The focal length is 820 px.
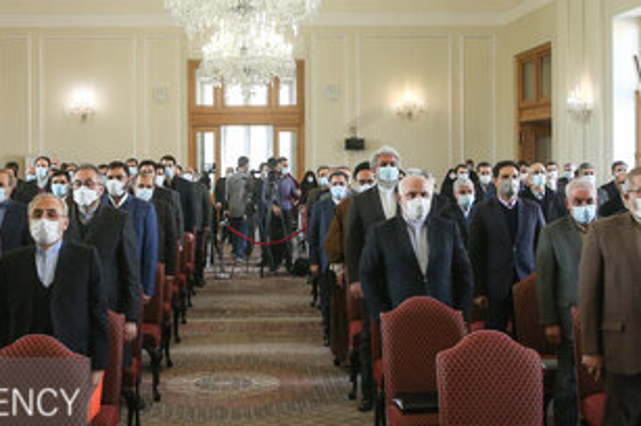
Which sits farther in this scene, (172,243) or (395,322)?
(172,243)

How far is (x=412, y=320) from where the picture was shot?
4577 mm

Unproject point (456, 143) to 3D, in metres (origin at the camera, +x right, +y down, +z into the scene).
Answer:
(2.94, -1.54, 17.99)

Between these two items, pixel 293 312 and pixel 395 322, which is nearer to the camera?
pixel 395 322

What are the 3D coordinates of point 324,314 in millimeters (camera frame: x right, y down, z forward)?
(32, 1009, 8313)

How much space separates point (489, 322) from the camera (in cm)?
616

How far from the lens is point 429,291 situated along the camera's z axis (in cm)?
534

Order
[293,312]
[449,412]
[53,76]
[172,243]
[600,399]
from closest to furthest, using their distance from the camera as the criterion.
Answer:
[449,412] → [600,399] → [172,243] → [293,312] → [53,76]

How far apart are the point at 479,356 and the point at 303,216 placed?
31.9 feet

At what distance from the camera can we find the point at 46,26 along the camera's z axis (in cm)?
1724

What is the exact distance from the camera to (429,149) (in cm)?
1795

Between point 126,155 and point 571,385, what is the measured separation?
1398 centimetres

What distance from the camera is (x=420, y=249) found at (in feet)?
17.7

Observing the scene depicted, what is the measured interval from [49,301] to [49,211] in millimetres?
503

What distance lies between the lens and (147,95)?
1746 centimetres

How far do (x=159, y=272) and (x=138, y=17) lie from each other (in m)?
12.0

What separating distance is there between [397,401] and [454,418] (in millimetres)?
706

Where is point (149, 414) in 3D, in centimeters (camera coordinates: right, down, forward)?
(-124, 145, 594)

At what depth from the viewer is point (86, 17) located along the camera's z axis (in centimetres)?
1731

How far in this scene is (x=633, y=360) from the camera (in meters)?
4.00

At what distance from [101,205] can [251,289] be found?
19.4 ft

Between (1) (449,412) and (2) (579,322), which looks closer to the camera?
(1) (449,412)

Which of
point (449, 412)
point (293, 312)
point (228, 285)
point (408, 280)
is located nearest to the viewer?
point (449, 412)
